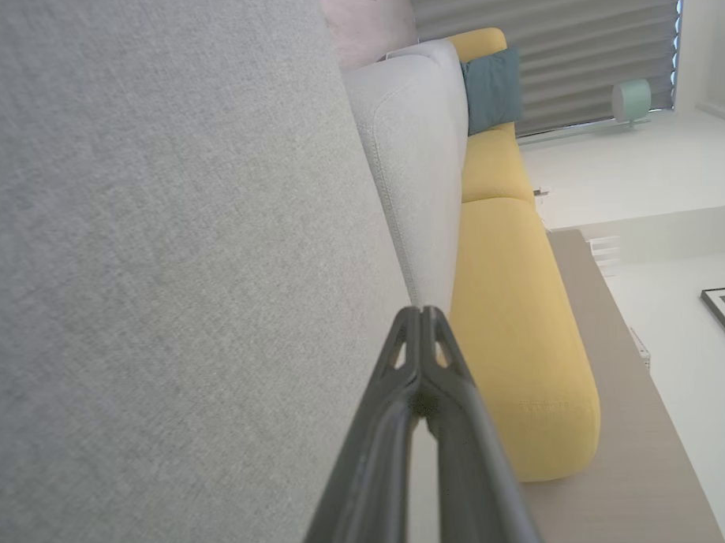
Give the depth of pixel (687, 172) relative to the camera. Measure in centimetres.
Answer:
About 199.7 centimetres.
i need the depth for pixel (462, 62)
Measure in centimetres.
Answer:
About 249.2 centimetres.
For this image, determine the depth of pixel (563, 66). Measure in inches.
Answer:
About 122.4 inches.
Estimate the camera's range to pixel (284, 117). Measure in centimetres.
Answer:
About 25.8 centimetres.
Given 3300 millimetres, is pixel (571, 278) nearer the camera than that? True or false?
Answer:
True.
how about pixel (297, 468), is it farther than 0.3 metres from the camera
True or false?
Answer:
False.
